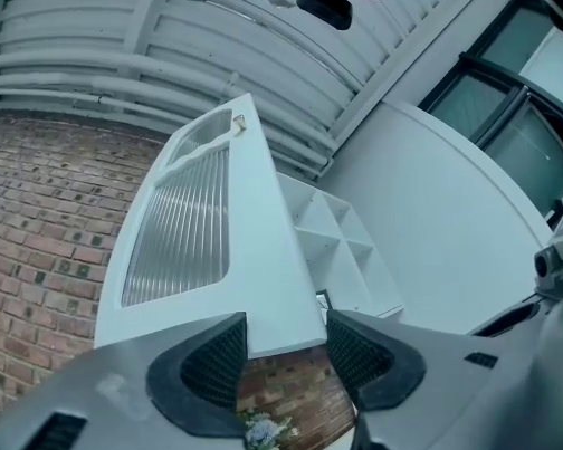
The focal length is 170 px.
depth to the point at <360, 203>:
130.3 cm.
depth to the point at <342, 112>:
147.5 cm.
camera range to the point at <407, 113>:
101.7 cm.
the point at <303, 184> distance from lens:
80.8 cm.
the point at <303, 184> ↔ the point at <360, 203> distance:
73.2 cm.
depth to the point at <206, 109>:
91.1 cm.
